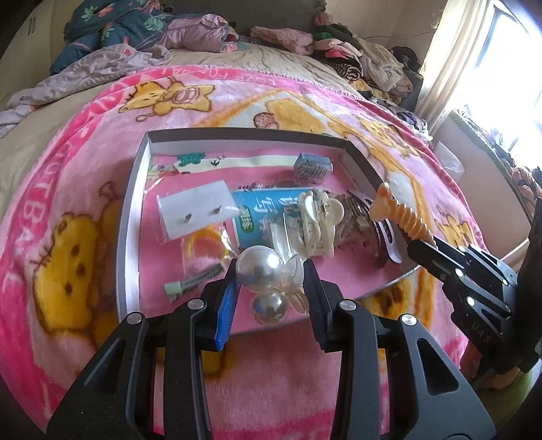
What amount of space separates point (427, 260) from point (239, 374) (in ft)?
0.563

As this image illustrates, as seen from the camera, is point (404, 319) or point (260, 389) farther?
point (260, 389)

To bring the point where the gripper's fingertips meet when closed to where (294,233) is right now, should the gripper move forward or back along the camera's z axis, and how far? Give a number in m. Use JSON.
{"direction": "forward", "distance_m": 0.061}

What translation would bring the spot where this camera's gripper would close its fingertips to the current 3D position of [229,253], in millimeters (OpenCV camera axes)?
(-34, -3, 42)

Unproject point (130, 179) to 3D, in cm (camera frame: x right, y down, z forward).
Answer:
(-13.2, -3.4, 16.2)

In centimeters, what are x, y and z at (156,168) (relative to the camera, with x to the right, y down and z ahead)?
(-14.0, -5.9, 22.4)

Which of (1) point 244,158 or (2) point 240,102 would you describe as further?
(2) point 240,102

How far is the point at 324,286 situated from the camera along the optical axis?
0.091 meters

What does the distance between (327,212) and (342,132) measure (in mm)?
308

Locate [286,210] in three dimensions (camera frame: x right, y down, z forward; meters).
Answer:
(0.016, -0.005, 0.205)

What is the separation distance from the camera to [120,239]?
12.8 centimetres

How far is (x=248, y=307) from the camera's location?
0.159 m

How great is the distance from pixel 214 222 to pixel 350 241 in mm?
151

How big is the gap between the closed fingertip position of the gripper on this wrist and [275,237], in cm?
5.2

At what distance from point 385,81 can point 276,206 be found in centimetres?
172.3

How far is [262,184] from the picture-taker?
24.9cm

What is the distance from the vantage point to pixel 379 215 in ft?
0.478

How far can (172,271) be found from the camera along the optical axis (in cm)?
15.9

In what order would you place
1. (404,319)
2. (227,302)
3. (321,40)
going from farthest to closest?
(321,40) > (227,302) > (404,319)

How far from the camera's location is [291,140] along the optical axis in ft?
0.938

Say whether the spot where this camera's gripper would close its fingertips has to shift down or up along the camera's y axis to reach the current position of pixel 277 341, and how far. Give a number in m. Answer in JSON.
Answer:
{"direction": "down", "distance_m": 0.070}

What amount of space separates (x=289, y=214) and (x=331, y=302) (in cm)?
12.6

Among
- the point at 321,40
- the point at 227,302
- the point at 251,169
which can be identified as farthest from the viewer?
the point at 321,40

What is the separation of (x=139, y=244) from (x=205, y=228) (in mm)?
69

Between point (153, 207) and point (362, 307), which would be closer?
point (362, 307)

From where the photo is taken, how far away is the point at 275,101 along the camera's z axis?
426 millimetres

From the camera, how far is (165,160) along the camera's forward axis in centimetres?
23.5
